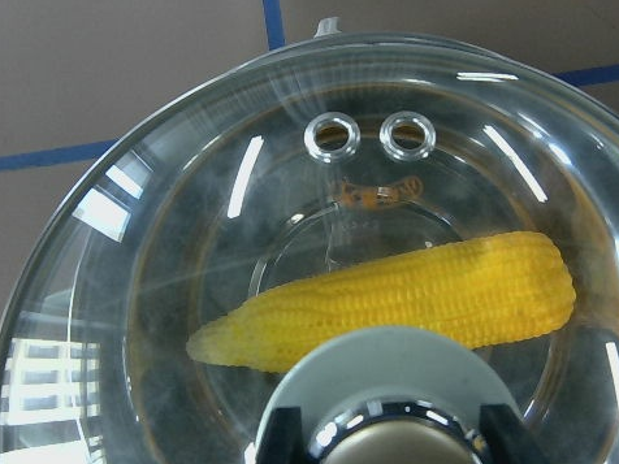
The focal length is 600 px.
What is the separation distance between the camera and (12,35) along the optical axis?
382 millimetres

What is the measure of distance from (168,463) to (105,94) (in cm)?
23.3

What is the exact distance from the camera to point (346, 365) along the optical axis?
15.5 centimetres

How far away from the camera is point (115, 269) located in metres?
0.228

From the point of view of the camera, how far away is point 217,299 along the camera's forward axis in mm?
268

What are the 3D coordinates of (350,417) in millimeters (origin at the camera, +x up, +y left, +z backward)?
(-42, -9, -137)

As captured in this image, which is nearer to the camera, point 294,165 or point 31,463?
point 31,463

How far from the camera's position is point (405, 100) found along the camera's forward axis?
225mm

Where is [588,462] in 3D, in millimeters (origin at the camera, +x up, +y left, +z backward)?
(-94, -113, -240)

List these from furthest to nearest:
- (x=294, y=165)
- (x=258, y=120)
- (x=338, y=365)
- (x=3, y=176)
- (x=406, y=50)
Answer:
(x=3, y=176) → (x=294, y=165) → (x=258, y=120) → (x=406, y=50) → (x=338, y=365)

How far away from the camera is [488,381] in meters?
0.151

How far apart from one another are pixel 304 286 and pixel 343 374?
4.69 inches

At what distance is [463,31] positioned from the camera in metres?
0.359

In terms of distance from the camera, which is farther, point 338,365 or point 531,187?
point 531,187

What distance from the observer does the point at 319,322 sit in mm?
268

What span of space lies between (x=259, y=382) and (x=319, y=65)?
13.9 cm

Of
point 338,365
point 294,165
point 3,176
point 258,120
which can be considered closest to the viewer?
point 338,365

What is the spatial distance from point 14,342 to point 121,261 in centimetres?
4.4

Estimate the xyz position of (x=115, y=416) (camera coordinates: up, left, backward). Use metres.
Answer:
(-0.068, 0.072, -0.230)

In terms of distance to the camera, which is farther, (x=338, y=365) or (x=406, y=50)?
(x=406, y=50)

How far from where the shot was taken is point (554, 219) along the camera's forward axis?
0.803 feet

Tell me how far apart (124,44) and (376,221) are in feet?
0.682

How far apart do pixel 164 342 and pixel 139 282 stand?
28 mm
